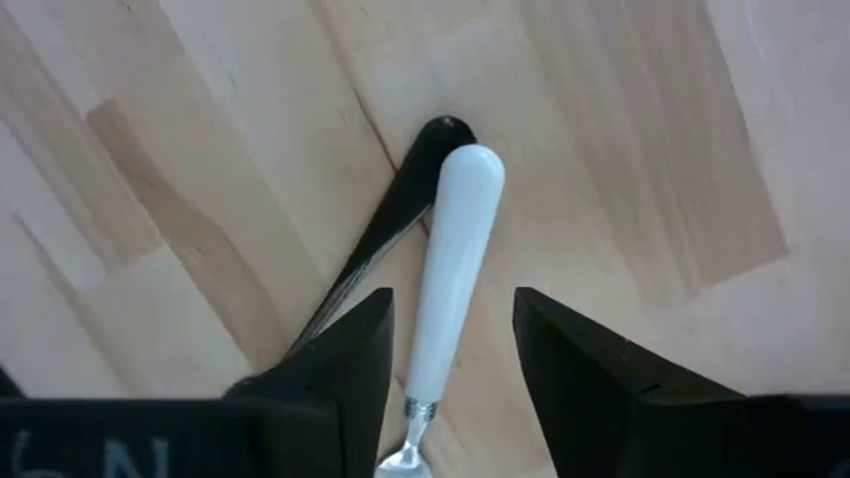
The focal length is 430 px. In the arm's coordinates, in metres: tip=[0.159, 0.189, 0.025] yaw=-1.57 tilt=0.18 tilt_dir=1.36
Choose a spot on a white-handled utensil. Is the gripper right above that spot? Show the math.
White-handled utensil: at (445, 271)
Where the gripper would land: (470, 275)
Error right in the picture ≈ -0.007 m
Error up in the picture ≈ 0.002 m
Picture right, in the arm's axes = (cos(yaw), sin(yaw)) = (cos(-1.57), sin(-1.57)) = (0.001, -1.000)
Picture up, in the arm's axes = (-sin(yaw), cos(yaw)) = (1.000, 0.001)
Move = error right × picture right + error up × picture up = -0.007 × (0.001, -1.000) + 0.002 × (1.000, 0.001) = (0.002, 0.007) m
Goal = tip + move = (0.159, 0.189) + (0.002, 0.007) = (0.161, 0.196) m
Distance to move = √(0.002² + 0.007²) = 0.007 m
Lined up (within 0.02 m)? 0.007 < 0.02, so yes
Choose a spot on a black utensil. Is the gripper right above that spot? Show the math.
Black utensil: at (379, 239)
Where the gripper would land: (470, 275)
Error right in the picture ≈ -0.029 m
Error up in the picture ≈ 0.008 m
Picture right, in the arm's axes = (cos(yaw), sin(yaw)) = (cos(-1.57), sin(-1.57)) = (0.001, -1.000)
Picture up, in the arm's axes = (-sin(yaw), cos(yaw)) = (1.000, 0.001)
Move = error right × picture right + error up × picture up = -0.029 × (0.001, -1.000) + 0.008 × (1.000, 0.001) = (0.008, 0.029) m
Goal = tip + move = (0.159, 0.189) + (0.008, 0.029) = (0.167, 0.218) m
Distance to move = √(0.008² + 0.029²) = 0.030 m
Lined up (within 0.02 m)? 0.030 ≥ 0.02, so no
